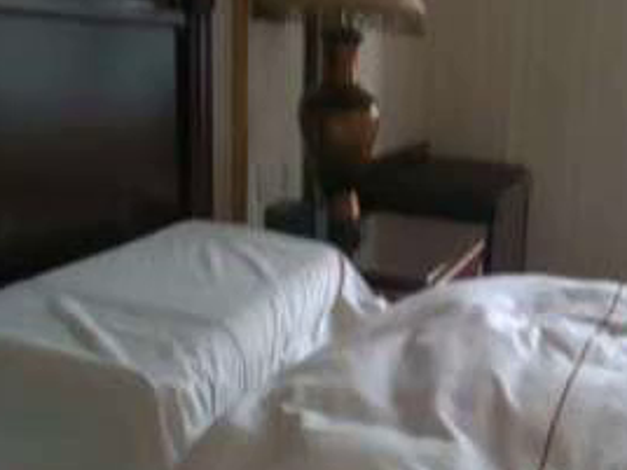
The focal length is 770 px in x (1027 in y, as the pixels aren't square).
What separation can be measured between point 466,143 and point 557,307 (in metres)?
2.07

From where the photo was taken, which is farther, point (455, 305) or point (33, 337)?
point (455, 305)

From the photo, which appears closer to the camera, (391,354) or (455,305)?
(391,354)

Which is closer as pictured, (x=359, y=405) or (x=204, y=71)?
(x=359, y=405)

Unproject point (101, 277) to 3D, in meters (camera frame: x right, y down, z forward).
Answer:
(-0.309, 0.050, 1.253)

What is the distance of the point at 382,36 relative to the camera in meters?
2.88

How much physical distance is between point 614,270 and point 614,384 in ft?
7.52

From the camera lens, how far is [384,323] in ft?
3.63

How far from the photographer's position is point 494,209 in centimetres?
248.3

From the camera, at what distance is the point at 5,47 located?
1.32 metres

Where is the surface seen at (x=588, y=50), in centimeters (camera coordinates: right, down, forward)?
(115.0, -58.8, 306.1)

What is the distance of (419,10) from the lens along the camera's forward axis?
1.95m

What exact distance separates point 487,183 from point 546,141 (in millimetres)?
577

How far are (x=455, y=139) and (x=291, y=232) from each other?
65.89 inches

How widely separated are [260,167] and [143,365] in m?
1.14

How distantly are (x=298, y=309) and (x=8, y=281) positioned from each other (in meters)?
0.47

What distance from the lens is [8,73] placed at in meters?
1.33

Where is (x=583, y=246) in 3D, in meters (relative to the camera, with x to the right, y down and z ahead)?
(1.144, 0.033, 3.083)

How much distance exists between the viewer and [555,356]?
99.8cm

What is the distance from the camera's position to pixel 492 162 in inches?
125.96

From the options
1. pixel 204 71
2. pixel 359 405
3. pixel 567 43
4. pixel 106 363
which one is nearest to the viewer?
pixel 359 405

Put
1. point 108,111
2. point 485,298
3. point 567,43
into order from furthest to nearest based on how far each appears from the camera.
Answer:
1. point 567,43
2. point 108,111
3. point 485,298

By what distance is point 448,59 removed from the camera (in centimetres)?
328.5
